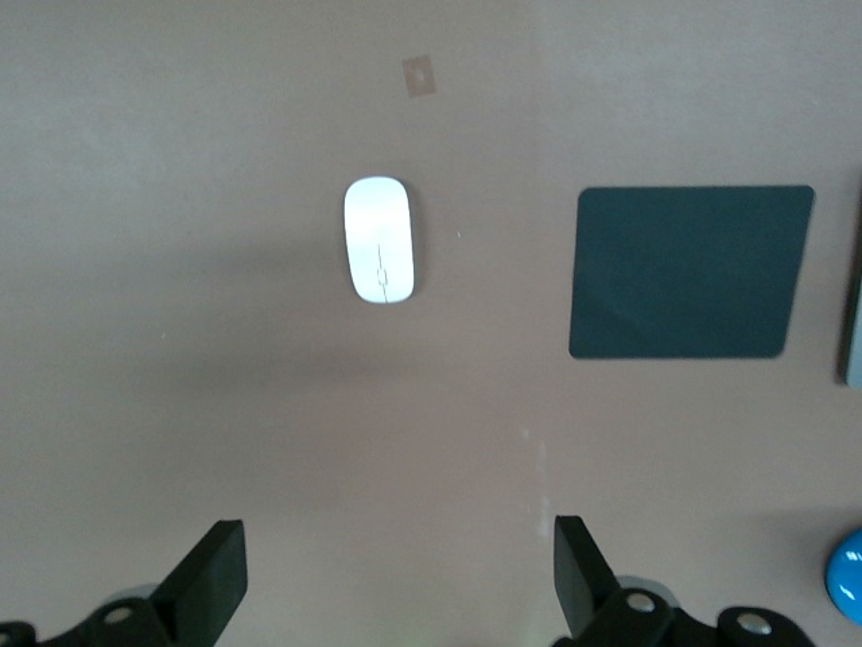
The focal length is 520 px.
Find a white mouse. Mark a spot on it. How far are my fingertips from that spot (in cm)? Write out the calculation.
Where the fingertips would meet: pixel (402, 526), depth ≈ 16.4 cm
White mouse: pixel (375, 201), depth ≈ 46.1 cm
Forward = object depth - fingertip depth = 46.1 - 16.4 = 29.7 cm
Right of the fingertips ≈ -4.3 cm
Down from the fingertips ≈ -17.5 cm
Total distance = √(forward² + right² + down²) = √(29.7² + (-4.3)² + (-17.5)²) = 34.7 cm
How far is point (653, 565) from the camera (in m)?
0.584
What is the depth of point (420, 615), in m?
0.617
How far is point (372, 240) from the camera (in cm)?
47.0
